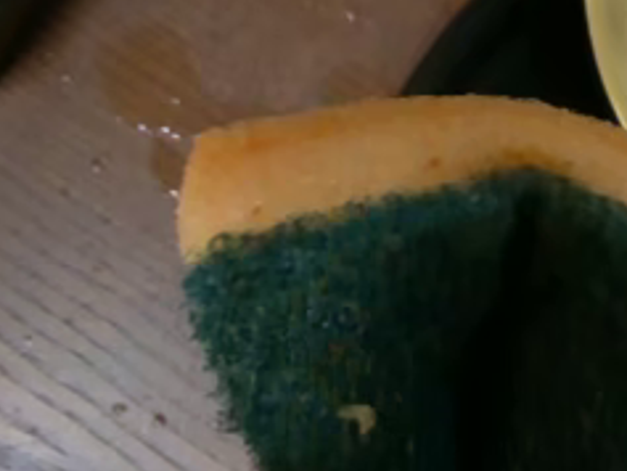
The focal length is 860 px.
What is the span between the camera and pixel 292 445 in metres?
0.07

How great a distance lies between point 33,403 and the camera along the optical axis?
0.884 feet

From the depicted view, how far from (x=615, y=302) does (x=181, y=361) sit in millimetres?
216

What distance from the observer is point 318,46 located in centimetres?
26.7

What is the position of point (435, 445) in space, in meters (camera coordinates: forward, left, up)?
(0.067, -0.010, -0.017)

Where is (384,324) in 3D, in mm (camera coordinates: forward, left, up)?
(65, -6, -7)

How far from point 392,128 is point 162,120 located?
8.08 inches

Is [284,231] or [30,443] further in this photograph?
[30,443]

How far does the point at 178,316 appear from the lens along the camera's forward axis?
10.58 inches

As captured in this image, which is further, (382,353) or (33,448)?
(33,448)

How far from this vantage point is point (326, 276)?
6.5 cm

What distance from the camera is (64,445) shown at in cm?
26.9

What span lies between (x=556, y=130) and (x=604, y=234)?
1.0cm

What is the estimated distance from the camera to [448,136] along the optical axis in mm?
69

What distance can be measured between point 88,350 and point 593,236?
0.23 metres

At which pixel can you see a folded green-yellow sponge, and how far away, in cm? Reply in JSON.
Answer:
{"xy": [496, 353], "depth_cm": 6.6}

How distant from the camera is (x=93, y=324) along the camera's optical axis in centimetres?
26.9
